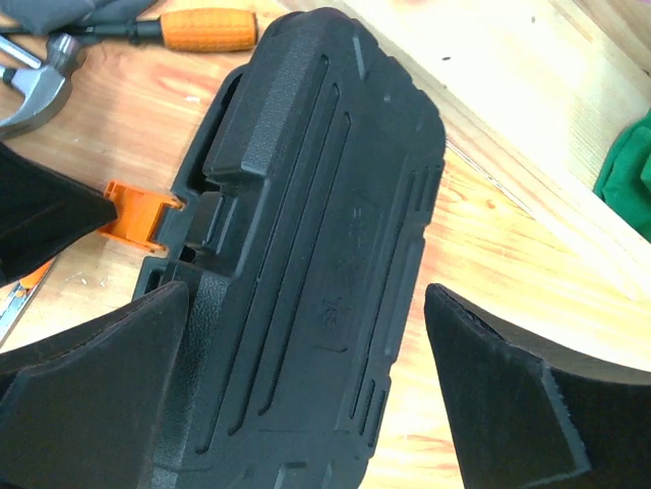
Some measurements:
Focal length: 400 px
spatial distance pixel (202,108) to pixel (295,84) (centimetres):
13.3
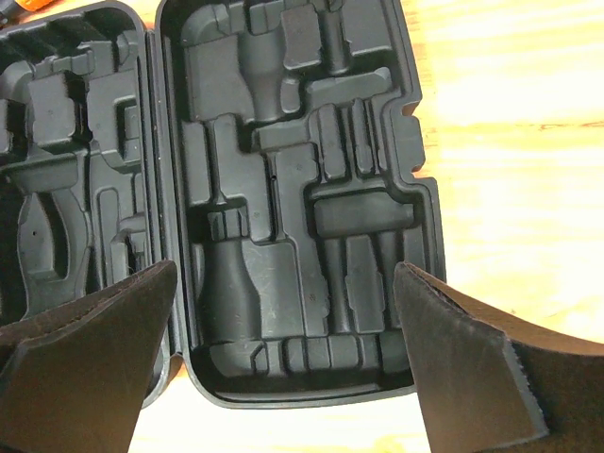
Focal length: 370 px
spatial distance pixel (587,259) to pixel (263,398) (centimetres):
19.1
